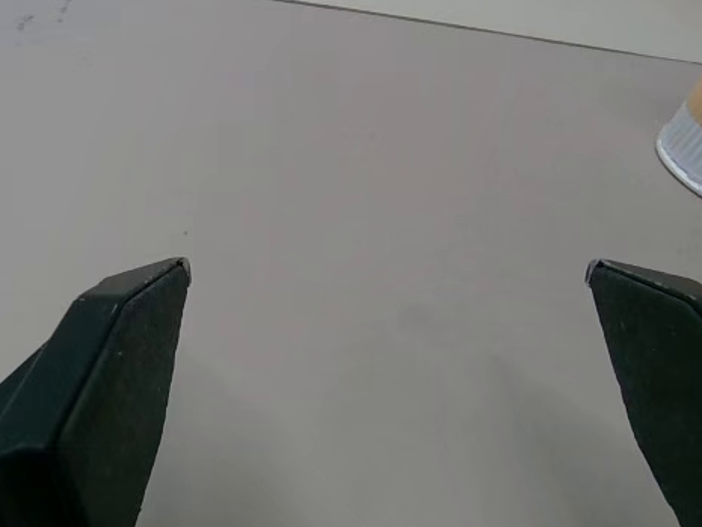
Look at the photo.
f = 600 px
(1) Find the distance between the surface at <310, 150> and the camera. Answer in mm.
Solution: It's about 200 millimeters away.
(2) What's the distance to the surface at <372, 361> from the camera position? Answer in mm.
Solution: The depth is 140 millimeters.
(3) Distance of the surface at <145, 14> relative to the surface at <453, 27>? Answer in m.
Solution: Looks like 0.149 meters.
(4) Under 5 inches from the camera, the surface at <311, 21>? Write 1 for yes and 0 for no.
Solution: 0
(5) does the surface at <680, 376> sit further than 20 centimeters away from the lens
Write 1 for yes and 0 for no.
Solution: 0
